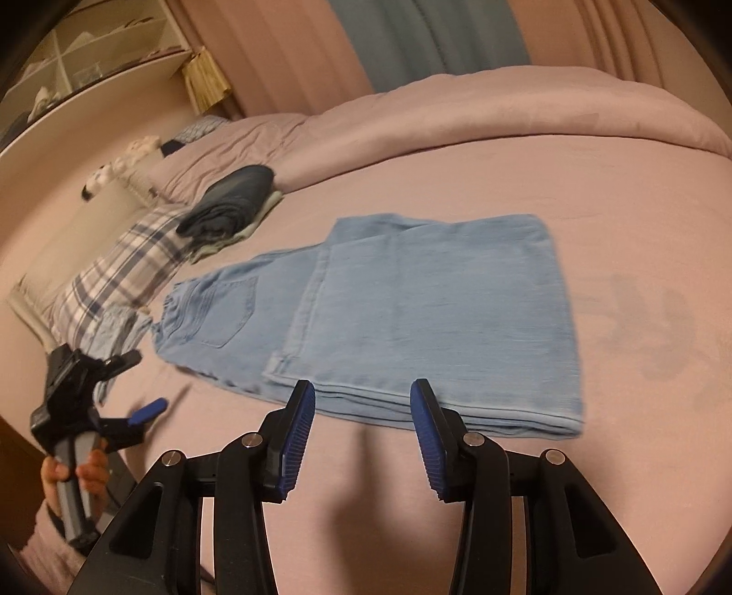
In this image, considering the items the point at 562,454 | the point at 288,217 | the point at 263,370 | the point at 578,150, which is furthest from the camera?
the point at 288,217

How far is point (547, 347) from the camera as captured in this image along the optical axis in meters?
0.138

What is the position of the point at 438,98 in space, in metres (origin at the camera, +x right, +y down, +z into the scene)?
(0.197, -0.580, 0.589)

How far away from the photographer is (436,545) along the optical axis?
95mm

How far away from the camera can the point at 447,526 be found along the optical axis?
0.328ft

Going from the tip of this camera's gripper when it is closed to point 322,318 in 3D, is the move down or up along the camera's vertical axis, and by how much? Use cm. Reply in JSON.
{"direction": "up", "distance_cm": 3.2}

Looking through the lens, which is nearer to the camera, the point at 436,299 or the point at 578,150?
the point at 436,299

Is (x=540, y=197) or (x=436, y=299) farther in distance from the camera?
(x=540, y=197)

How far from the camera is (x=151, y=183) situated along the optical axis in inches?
30.47

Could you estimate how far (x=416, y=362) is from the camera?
16.6 cm

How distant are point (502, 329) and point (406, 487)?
10.7cm

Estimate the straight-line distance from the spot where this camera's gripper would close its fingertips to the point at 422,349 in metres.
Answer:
0.056

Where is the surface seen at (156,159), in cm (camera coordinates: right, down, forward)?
(-92.5, -67.5, 85.2)

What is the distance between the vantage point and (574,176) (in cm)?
25.2

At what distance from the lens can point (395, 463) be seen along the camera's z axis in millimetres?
135

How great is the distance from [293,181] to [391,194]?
343 millimetres

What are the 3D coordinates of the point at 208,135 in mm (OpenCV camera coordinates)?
(-660, -738, 875)

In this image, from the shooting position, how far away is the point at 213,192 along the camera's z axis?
1.940 ft

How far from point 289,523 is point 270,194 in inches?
26.63

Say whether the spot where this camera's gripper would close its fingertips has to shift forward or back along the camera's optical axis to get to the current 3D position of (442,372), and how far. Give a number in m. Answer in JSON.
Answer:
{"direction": "forward", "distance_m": 0.025}

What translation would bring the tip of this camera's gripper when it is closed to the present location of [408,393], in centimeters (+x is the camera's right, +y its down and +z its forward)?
(2.2, 0.8, 2.2)

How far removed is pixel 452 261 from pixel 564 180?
215 millimetres

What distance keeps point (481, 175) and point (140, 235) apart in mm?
872

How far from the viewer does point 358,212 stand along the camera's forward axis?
0.398 metres

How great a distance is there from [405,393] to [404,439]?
1.01 inches

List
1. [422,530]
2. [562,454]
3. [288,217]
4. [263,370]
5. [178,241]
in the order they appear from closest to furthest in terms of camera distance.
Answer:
[562,454] → [422,530] → [263,370] → [288,217] → [178,241]

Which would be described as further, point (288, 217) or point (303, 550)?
point (288, 217)
